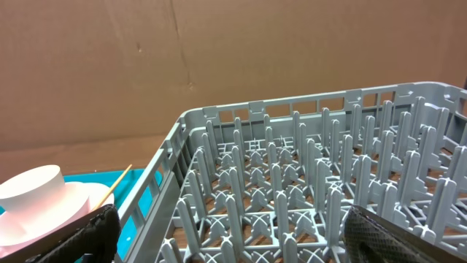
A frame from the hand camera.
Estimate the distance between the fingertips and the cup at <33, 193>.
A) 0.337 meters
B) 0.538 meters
A
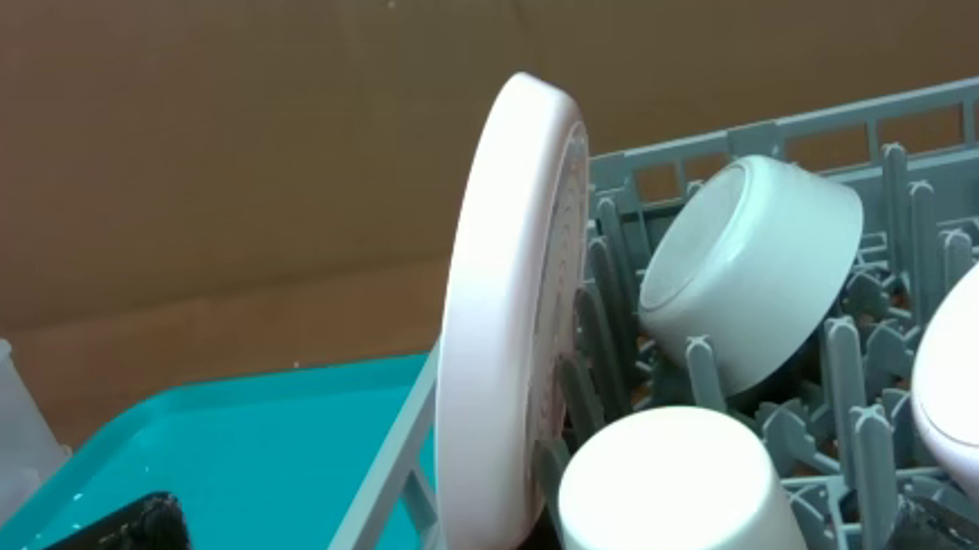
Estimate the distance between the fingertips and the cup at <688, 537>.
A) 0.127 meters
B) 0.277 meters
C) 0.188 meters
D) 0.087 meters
D
